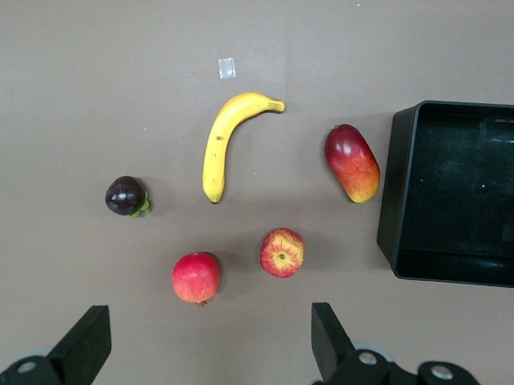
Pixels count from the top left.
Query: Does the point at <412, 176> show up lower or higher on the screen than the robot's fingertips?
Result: higher
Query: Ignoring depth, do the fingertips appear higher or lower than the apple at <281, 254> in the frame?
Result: lower
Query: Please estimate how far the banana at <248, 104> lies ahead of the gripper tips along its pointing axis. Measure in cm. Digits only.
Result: 35.5
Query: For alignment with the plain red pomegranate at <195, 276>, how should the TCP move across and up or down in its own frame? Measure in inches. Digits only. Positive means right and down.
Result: [-2.0, +4.4]
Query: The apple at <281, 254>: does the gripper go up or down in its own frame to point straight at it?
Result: down
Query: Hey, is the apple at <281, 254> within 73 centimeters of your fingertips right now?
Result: yes
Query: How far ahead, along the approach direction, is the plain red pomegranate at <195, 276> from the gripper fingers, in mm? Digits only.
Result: 352
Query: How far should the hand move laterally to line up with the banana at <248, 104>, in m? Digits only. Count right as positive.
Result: +0.030
